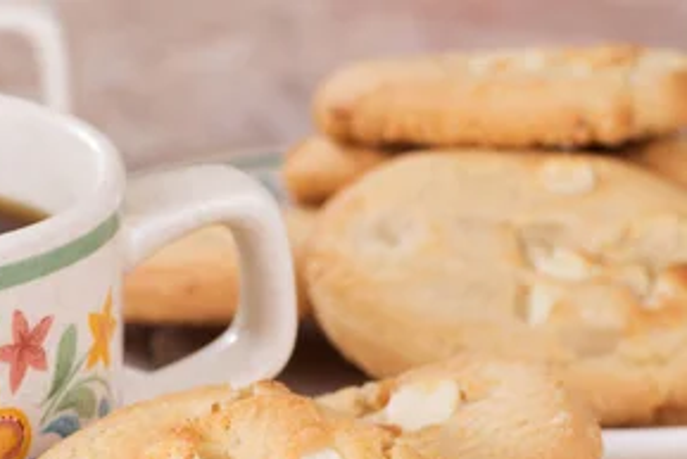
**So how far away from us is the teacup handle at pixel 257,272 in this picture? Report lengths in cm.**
50.9 centimetres

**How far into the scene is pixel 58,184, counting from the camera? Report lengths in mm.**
490 millimetres

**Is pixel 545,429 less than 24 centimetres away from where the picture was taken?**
nope

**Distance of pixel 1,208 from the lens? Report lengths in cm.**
50.0 centimetres

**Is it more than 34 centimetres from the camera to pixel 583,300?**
yep

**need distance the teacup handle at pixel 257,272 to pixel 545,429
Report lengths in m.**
0.066 metres

